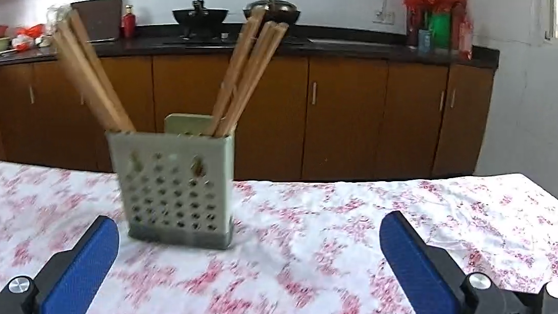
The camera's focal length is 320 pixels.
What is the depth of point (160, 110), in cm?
153.9
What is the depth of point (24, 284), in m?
0.062
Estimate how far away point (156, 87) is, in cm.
150.6
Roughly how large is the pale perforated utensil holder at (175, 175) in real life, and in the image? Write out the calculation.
Real span ≈ 15.5 cm
Edges: (168, 243), (170, 114)
Span in pixels = √((170 − 168)² + (243 − 114)²) = 129 px
